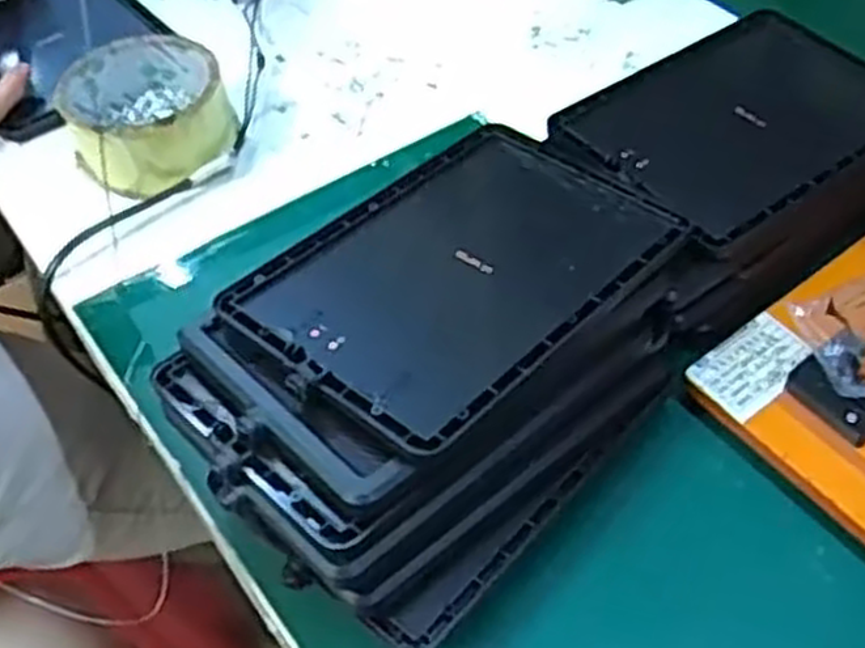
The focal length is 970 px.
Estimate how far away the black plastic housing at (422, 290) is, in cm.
39.3
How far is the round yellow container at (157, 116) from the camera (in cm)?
53.5
